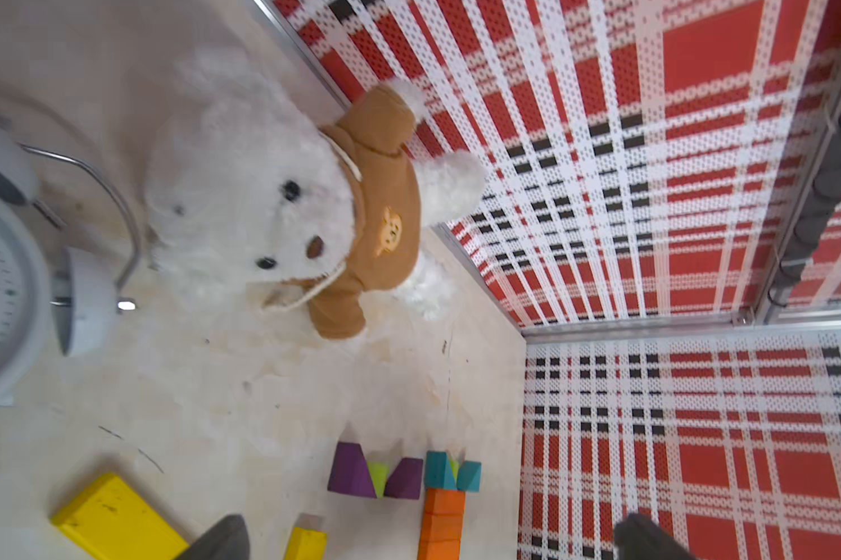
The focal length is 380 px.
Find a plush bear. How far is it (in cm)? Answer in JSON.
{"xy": [277, 202], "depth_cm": 22.2}
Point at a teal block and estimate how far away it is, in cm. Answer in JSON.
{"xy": [468, 483], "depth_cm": 54.1}
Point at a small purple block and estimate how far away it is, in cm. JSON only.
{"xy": [405, 481], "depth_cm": 42.5}
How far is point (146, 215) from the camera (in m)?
0.237
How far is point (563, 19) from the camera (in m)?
0.345
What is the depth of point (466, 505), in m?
0.580
